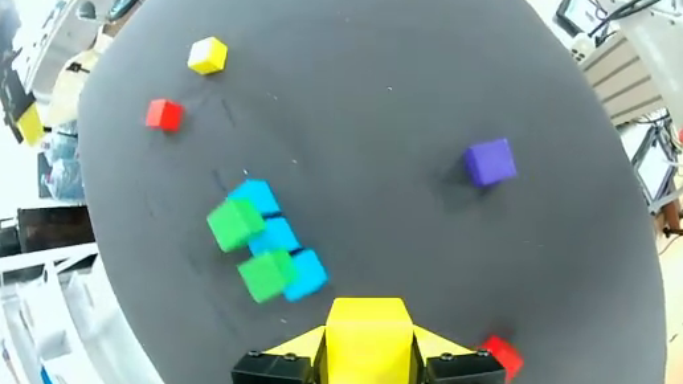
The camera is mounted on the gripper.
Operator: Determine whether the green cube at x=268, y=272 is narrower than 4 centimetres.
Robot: Yep.
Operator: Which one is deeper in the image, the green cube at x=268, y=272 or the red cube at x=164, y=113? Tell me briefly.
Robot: Probably the red cube.
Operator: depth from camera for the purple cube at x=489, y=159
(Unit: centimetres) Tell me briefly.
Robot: 18.7 centimetres.
